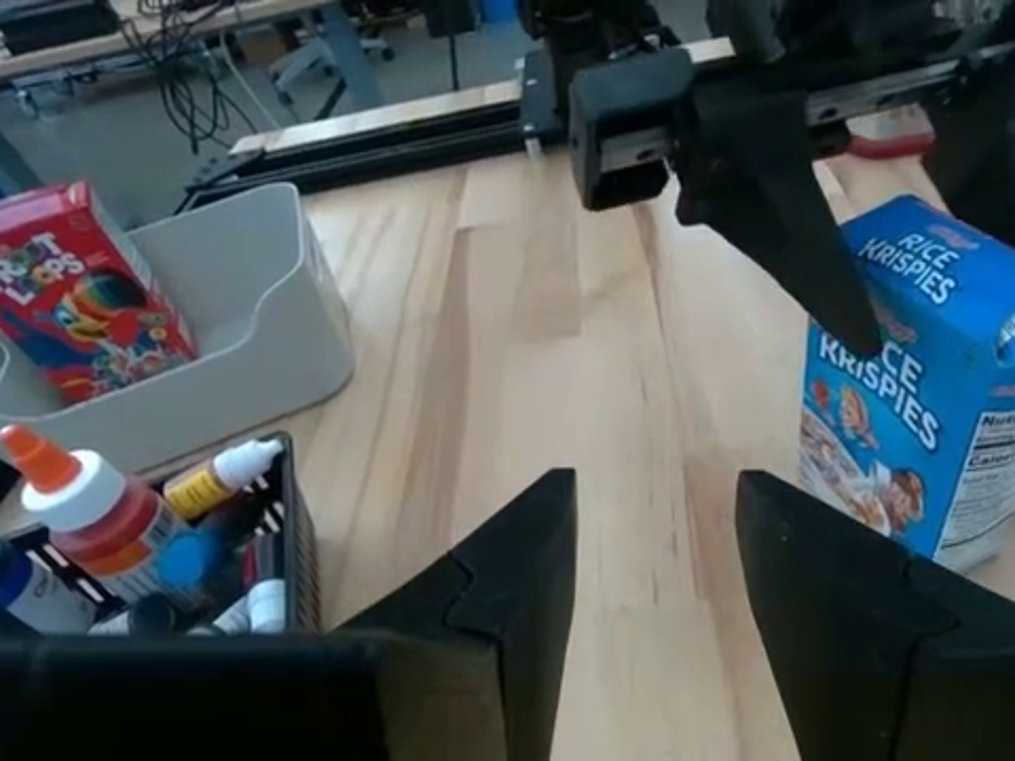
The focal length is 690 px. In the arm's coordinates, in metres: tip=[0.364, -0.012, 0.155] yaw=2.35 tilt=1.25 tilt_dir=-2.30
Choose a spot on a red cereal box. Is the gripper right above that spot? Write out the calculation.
Red cereal box: pixel (34, 252)
Where the gripper would land: below the image
Gap right in the image ~ -0.323 m
Gap up in the image ~ 0.252 m
Image right, in the arm's axes = (cos(yaw), sin(yaw)) = (cos(2.35), sin(2.35)) = (-0.703, 0.711)
Image up, in the arm's axes = (-sin(yaw), cos(yaw)) = (-0.711, -0.703)
Move = gap right * image right + gap up * image up = -0.323 * (-0.703, 0.711) + 0.252 * (-0.711, -0.703) = (0.048, -0.407) m
Target = tip + move = (0.364, -0.012) + (0.048, -0.407) = (0.412, -0.419) m
Distance to move = sqrt(0.048**2 + (-0.407)**2) = 0.410 m
Lined up (within 0.02 m)? 0.410 >= 0.02, so no
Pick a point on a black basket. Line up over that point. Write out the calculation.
Black basket: pixel (288, 516)
Where the gripper would land: below the image
Gap right in the image ~ -0.152 m
Gap up in the image ~ 0.101 m
Image right, in the arm's axes = (cos(yaw), sin(yaw)) = (cos(2.35), sin(2.35)) = (-0.703, 0.711)
Image up, in the arm's axes = (-sin(yaw), cos(yaw)) = (-0.711, -0.703)
Move = gap right * image right + gap up * image up = -0.152 * (-0.703, 0.711) + 0.101 * (-0.711, -0.703) = (0.035, -0.179) m
Target = tip + move = (0.364, -0.012) + (0.035, -0.179) = (0.399, -0.191) m
Distance to move = sqrt(0.035**2 + (-0.179)**2) = 0.182 m
Lined up already (within 0.02 m)? 0.182 >= 0.02, so no
